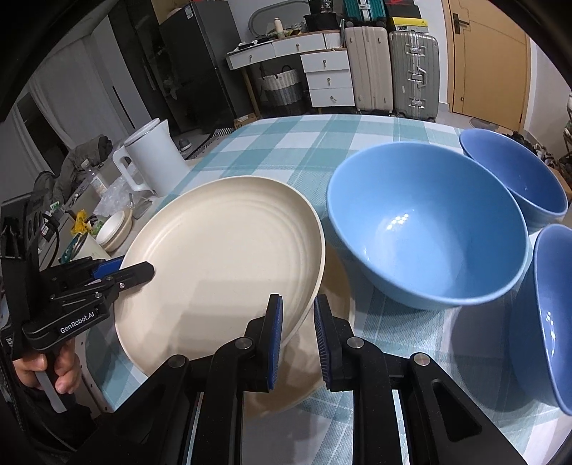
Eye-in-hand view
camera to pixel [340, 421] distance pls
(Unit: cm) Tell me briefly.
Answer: The depth is 13.7cm.
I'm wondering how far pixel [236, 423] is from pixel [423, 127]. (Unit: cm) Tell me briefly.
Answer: About 56.3cm, straight-line.
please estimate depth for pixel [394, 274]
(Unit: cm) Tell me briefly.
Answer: The depth is 20.4cm.
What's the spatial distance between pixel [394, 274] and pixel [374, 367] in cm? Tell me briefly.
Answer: Roughly 16.1cm.
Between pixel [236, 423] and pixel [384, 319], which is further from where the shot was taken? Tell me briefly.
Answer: Pixel [384, 319] is further away.
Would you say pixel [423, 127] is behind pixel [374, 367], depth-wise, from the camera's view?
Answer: Yes.
